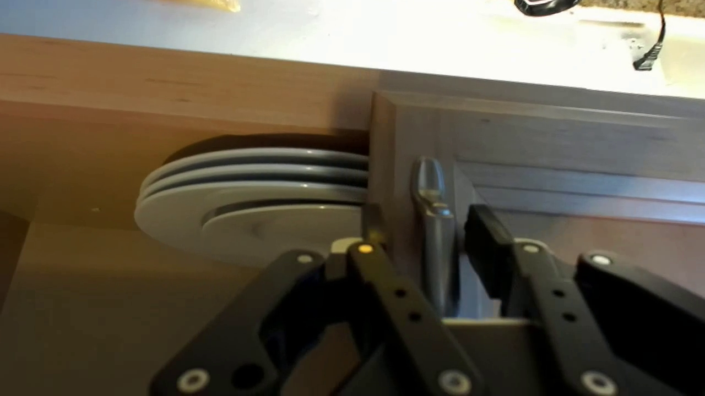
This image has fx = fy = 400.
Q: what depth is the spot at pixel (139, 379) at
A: The scene depth at the spot at pixel (139, 379) is 42.8 centimeters.
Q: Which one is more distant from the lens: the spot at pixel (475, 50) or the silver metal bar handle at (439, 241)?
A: Of the spot at pixel (475, 50) and the silver metal bar handle at (439, 241), the camera is farther from the spot at pixel (475, 50).
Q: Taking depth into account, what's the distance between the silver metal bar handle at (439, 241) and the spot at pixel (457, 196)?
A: The distance of the silver metal bar handle at (439, 241) from the spot at pixel (457, 196) is about 3.6 centimeters.
